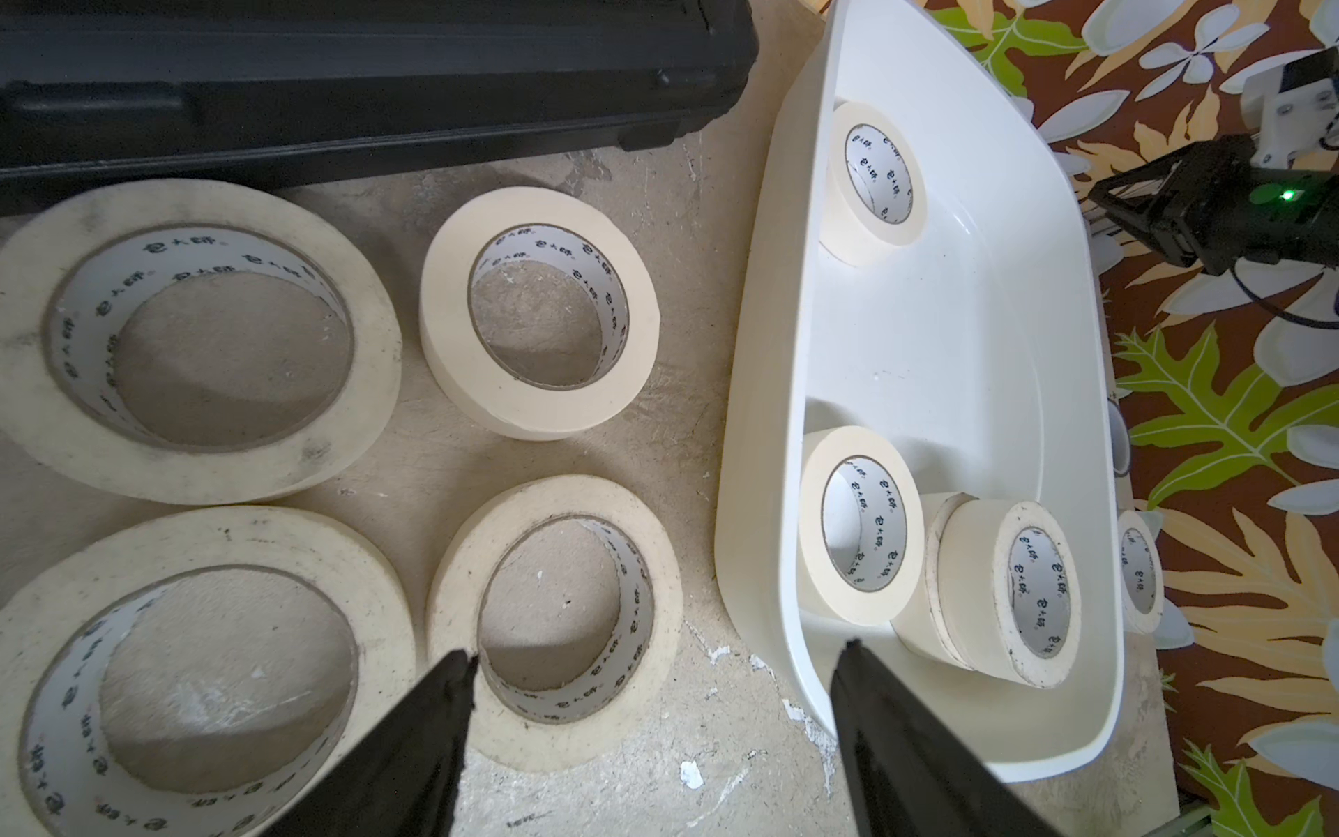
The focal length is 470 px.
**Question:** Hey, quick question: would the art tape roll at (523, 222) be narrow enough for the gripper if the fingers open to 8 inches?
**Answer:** yes

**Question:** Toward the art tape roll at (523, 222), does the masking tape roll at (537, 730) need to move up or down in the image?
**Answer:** up

